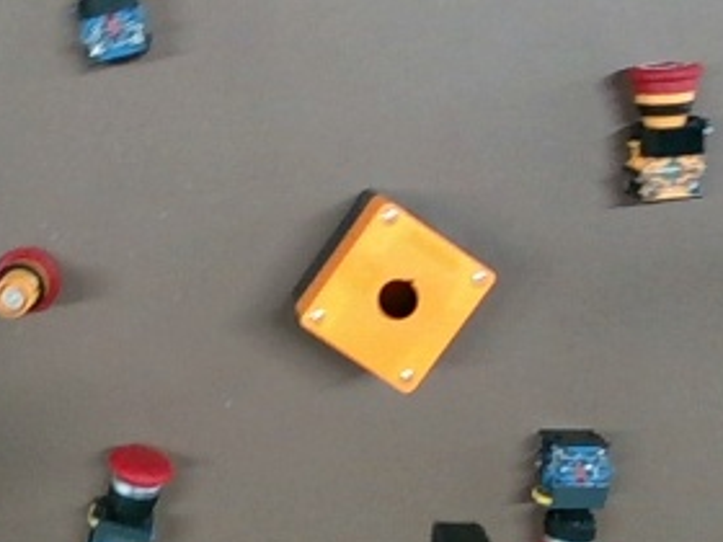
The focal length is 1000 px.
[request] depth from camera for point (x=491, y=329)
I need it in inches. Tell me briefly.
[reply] The estimated depth of point (x=491, y=329) from the camera is 23.9in.
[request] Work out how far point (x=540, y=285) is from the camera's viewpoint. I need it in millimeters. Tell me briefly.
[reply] Seen from the camera, point (x=540, y=285) lies at a depth of 605mm.
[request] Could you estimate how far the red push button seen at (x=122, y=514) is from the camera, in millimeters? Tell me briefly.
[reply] The red push button seen at (x=122, y=514) lies at roughly 571mm from the camera.
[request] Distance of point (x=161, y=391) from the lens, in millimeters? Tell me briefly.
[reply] From the lens, point (x=161, y=391) is about 584mm away.
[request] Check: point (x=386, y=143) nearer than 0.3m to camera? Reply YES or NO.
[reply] NO
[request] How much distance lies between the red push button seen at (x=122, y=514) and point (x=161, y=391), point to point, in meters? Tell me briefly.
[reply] Going straight from the red push button seen at (x=122, y=514) to point (x=161, y=391) covers 0.074m.
